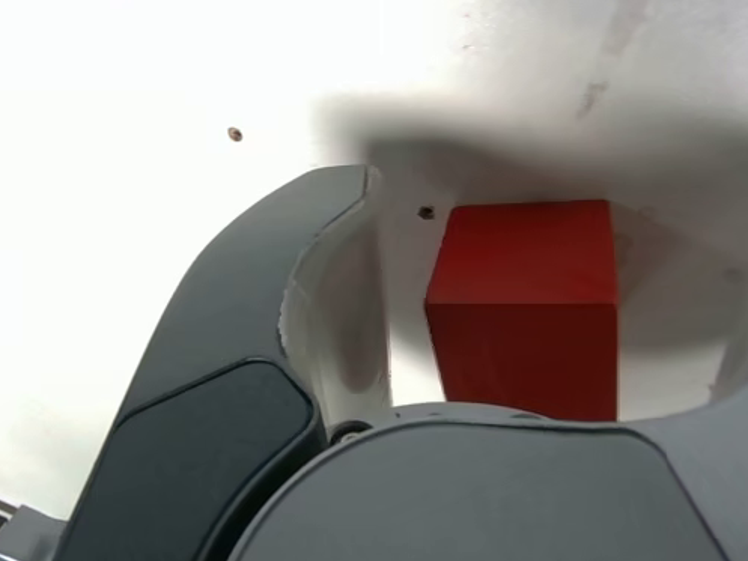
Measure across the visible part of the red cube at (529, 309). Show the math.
Real span ≈ 3.7 cm
Edge pixels: (426, 309), (616, 309)
Apparent span = 616 − 426 = 190 px
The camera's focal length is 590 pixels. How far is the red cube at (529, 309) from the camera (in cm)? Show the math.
Depth = focal length × real span / apparent span = 590 × 3.7 / 190 = 11.5 cm
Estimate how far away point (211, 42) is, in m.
0.15
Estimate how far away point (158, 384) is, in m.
0.07
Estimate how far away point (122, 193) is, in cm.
19.0
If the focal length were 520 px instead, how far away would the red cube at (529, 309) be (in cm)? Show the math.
Depth = focal length × real span / apparent span = 520 × 3.7 / 190 = 10.1 cm
